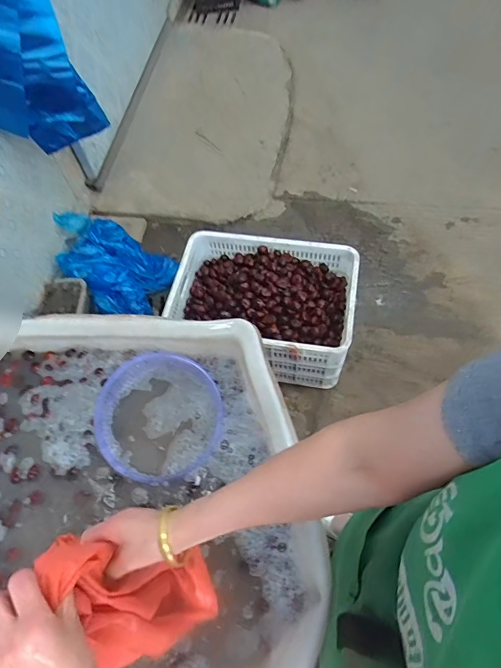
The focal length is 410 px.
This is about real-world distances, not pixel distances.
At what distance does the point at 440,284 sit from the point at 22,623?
5.996 ft

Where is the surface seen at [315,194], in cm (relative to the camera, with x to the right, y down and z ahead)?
(33.3, -71.4, 208.1)

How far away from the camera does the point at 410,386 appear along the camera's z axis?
1558 mm

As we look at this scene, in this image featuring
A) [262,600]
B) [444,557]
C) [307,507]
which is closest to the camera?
[444,557]

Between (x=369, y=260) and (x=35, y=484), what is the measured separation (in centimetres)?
152.8

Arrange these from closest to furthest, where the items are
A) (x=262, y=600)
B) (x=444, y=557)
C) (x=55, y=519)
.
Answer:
(x=444, y=557), (x=262, y=600), (x=55, y=519)

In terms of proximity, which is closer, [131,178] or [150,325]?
[150,325]

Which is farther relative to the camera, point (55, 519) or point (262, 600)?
point (55, 519)

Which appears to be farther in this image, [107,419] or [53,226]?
[53,226]

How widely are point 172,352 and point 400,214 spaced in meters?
1.463

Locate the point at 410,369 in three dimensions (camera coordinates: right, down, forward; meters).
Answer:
(0.627, 0.140, 1.593)

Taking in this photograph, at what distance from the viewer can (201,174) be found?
2.152 m

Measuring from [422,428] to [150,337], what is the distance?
0.787m

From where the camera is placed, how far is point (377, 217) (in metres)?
1.948

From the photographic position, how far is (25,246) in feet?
5.295

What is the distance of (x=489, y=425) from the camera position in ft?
0.860

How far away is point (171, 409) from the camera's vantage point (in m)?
0.975

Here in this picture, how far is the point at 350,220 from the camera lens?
6.407 feet

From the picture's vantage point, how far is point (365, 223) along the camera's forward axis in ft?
6.326

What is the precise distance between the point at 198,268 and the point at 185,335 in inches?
28.27

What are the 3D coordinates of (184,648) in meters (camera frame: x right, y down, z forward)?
(-0.125, 0.593, 0.766)

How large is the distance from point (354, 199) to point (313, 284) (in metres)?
0.776

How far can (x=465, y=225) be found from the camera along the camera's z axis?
6.318 ft
